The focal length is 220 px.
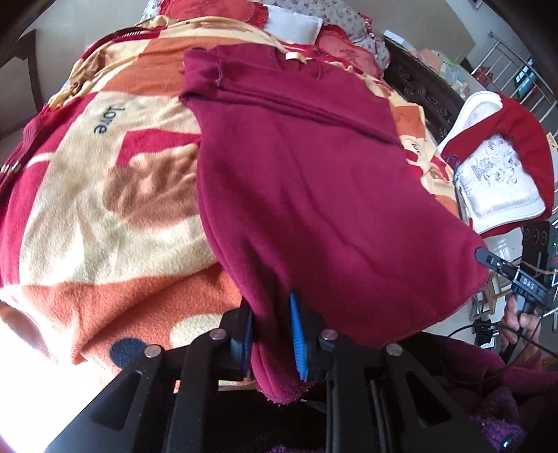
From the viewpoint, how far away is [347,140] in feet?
0.926

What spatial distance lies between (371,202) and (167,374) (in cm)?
25.6

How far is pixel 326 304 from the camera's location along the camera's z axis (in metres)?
0.150

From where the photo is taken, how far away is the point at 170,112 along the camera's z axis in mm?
209

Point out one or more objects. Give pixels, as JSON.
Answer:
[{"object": "white pillow", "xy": [296, 25]}]

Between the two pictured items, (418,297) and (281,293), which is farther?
(418,297)

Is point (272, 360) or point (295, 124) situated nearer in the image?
point (272, 360)

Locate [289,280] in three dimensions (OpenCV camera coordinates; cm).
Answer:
(1.3, 2.7, 13.5)

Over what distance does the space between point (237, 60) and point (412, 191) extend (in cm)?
35.4

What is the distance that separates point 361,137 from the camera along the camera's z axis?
301 mm

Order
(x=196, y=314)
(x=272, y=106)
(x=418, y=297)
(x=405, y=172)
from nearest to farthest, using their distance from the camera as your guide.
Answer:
(x=196, y=314)
(x=418, y=297)
(x=272, y=106)
(x=405, y=172)

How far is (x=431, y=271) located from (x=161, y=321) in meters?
0.290

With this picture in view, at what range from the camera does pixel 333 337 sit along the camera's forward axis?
77 millimetres

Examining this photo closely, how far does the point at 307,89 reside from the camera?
293 mm

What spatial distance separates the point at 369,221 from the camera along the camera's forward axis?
0.719ft

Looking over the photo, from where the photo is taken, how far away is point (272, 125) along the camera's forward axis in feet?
0.779

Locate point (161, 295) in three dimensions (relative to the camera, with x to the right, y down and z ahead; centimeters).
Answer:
(-7.1, 3.7, 12.4)

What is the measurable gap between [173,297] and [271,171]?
142 millimetres
